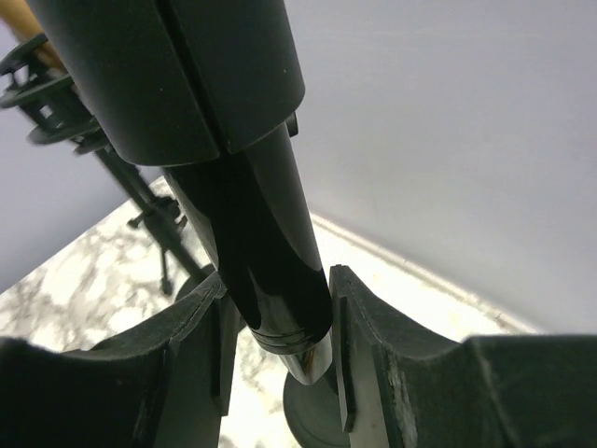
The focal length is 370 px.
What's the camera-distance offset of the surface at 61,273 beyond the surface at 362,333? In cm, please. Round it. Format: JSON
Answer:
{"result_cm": 50}
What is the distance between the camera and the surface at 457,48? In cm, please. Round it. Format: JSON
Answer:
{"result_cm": 20}
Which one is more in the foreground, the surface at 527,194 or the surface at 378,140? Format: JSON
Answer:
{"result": "surface at 527,194"}
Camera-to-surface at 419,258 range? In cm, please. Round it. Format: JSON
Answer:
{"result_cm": 38}
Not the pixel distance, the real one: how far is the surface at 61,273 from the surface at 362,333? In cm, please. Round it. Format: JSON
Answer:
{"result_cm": 64}
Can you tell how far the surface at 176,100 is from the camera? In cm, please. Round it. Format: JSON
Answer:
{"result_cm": 6}
